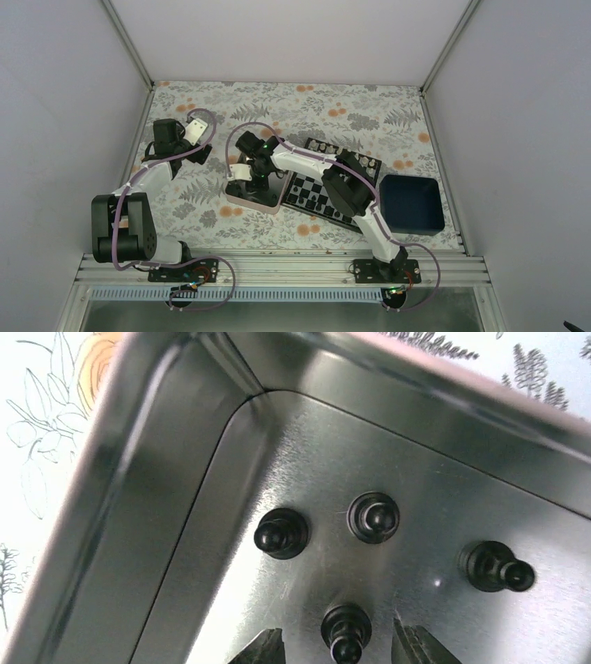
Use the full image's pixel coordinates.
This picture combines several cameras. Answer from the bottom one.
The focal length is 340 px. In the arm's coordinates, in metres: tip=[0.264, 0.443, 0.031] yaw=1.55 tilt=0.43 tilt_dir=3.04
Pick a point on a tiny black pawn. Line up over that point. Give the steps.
Tiny black pawn: pixel (346, 632)
Spot straight below the gripper: (345, 644)
Error right in the image: about 0.001 m
Error up in the image: about 0.002 m
Image right, in the arm's axes = (cos(yaw), sin(yaw)) = (cos(1.55), sin(1.55)) = (0.021, 1.000)
Image up, in the arm's axes = (-sin(yaw), cos(yaw)) = (-1.000, 0.021)
Move = error right * image right + error up * image up = 0.001 * (0.021, 1.000) + 0.002 * (-1.000, 0.021) = (-0.002, 0.001) m
New position = tip + move = (0.264, 0.443) + (-0.002, 0.001) = (0.262, 0.444) m
Distance to move = sqrt((-0.002)^2 + 0.001^2) = 0.002 m
Already lined up (within 0.02 m)? 0.002 < 0.02, so yes
